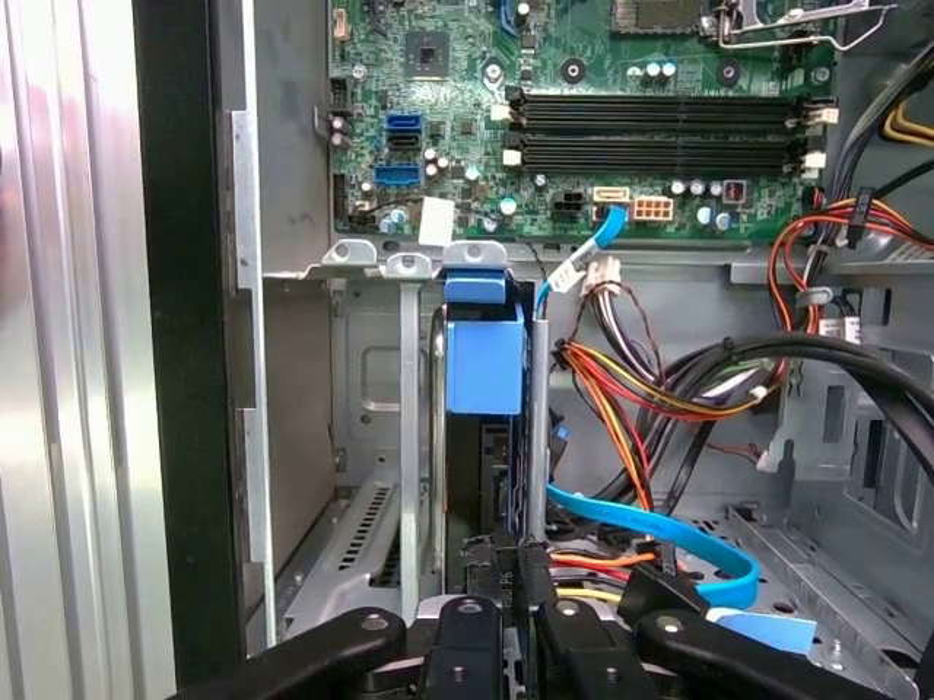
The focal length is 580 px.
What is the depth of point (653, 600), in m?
0.118
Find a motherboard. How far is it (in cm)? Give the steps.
Location: (514, 117)
Opposite edges: (329, 121), (834, 121)
Apparent size = 834 - 329 = 505 px
Physical size: about 23.7 cm
Depth = focal length * physical size / apparent size = 580 * 23.7 / 505 = 27.2 cm
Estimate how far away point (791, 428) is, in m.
0.259
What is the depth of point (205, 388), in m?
0.148
